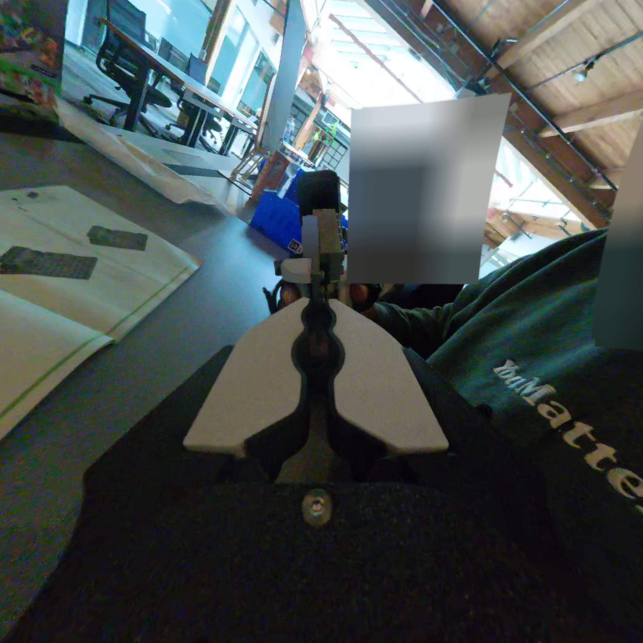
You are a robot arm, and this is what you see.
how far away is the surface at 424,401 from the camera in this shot Depth: 0.075 m.
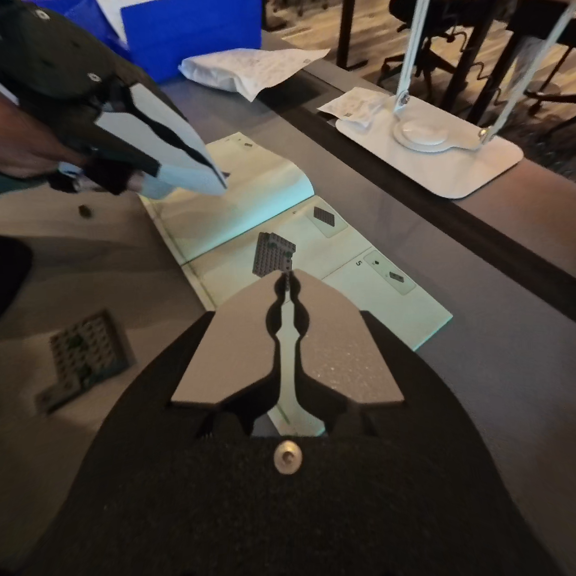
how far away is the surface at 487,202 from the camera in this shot Depth: 0.286 m.
